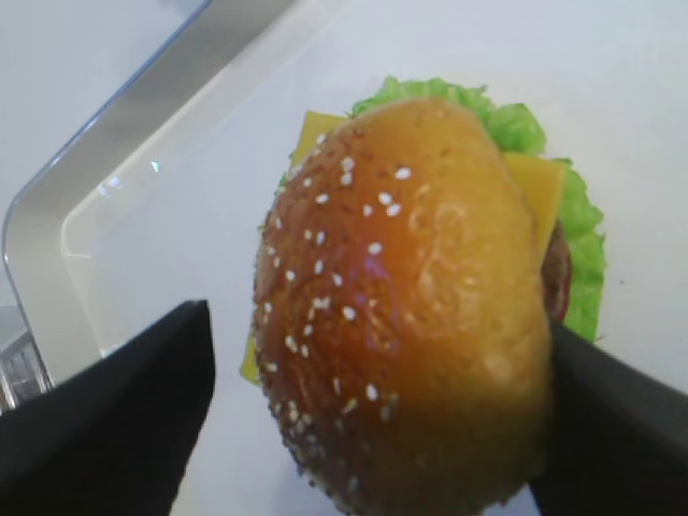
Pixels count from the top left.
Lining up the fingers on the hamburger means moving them 9 mm right and 34 mm up.
